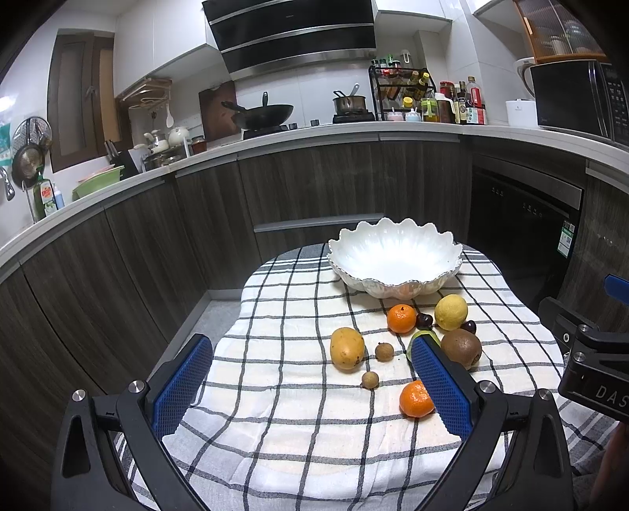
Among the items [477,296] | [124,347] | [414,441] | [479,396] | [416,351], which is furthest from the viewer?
[124,347]

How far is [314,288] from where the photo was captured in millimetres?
502

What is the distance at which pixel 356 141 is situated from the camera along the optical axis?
0.848 meters

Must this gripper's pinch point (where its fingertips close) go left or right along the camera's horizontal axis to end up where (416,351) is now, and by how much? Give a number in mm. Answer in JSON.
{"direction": "right", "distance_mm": 50}

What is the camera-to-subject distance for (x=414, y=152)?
2.737ft

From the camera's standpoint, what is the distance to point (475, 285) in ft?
1.363

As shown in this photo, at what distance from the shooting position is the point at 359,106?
0.969m

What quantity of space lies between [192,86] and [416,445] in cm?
197.1

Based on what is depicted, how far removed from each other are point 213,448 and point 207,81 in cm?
183.8

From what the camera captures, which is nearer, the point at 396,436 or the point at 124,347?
the point at 396,436

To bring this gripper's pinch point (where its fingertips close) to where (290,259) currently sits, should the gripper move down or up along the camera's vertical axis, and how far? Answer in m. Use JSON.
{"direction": "up", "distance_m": 0.055}

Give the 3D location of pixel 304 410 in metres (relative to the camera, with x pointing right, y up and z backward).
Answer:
(-0.009, -0.178, -0.263)

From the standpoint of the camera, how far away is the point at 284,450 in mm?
215

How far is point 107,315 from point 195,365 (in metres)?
0.856

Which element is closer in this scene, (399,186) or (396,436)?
(396,436)

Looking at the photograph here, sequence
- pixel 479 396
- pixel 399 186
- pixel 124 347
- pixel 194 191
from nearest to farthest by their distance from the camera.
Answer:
1. pixel 479 396
2. pixel 124 347
3. pixel 399 186
4. pixel 194 191

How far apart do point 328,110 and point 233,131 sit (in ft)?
2.032

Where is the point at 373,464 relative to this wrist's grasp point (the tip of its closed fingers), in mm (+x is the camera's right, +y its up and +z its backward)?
(65, -173, -56)

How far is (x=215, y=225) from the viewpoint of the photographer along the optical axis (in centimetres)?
109.4

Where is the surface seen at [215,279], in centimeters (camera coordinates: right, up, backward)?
(-53.2, -6.9, -126.6)

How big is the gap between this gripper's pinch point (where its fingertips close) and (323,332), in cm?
26.8

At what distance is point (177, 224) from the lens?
1062mm

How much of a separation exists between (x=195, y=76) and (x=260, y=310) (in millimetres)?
1692

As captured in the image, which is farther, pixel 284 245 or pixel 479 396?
pixel 284 245

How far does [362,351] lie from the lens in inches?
12.26

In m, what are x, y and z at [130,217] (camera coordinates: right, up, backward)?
(-0.718, 0.199, -0.748)

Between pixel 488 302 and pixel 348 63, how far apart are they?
1.482 m
